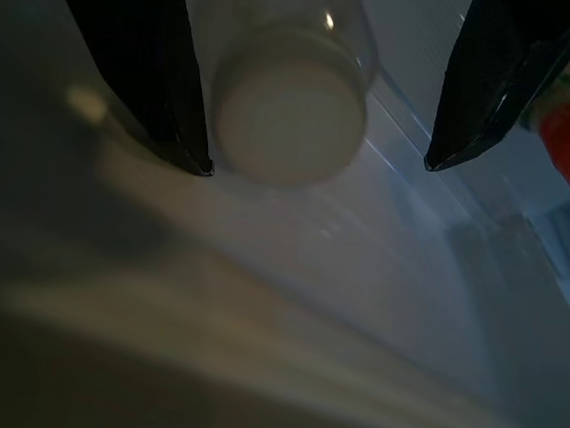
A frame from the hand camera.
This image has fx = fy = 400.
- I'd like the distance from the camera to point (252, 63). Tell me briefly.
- Depth: 84 mm.
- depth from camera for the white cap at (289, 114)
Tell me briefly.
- About 88 mm from the camera.
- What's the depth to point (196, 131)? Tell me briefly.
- It's roughly 91 mm from the lens.
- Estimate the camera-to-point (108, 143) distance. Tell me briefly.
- It's 89 mm away.
